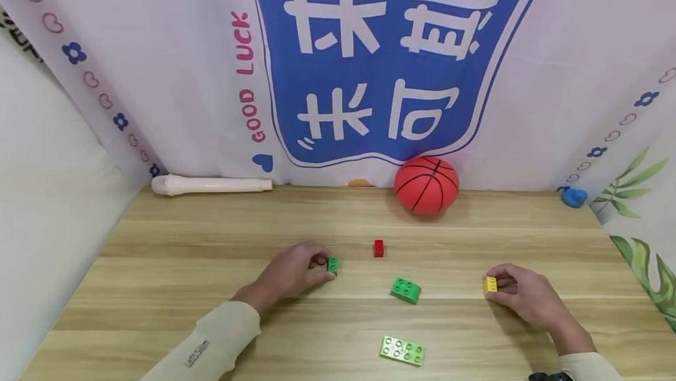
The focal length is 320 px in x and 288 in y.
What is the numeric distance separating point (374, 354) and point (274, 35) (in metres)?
0.528

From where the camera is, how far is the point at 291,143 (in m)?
0.639

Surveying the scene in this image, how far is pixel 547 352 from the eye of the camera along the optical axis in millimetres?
470

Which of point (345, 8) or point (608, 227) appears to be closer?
point (345, 8)

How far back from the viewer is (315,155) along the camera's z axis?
65.3 centimetres

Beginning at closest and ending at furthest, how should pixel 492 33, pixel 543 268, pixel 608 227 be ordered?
pixel 492 33, pixel 543 268, pixel 608 227

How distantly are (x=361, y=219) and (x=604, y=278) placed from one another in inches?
18.97

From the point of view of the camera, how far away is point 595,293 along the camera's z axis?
0.533 meters

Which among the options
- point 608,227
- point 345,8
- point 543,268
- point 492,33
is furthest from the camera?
point 608,227

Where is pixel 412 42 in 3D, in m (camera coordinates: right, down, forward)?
(0.110, -0.242, 0.486)

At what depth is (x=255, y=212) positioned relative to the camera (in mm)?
668

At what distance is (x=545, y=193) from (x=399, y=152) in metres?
0.394

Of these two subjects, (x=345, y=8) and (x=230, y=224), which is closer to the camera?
(x=345, y=8)

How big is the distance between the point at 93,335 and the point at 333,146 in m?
0.507

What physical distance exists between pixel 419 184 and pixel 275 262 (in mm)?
303

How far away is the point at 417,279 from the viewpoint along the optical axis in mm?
564

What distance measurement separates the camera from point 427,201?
23.70 inches

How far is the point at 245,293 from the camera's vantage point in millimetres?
459

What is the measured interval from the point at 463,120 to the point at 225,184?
498 mm

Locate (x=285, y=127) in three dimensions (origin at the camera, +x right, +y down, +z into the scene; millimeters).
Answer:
(-94, -127, 611)

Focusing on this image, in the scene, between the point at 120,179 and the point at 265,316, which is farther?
the point at 120,179

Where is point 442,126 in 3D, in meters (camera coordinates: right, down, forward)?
(0.201, -0.135, 0.616)

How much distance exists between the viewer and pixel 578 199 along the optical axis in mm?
683
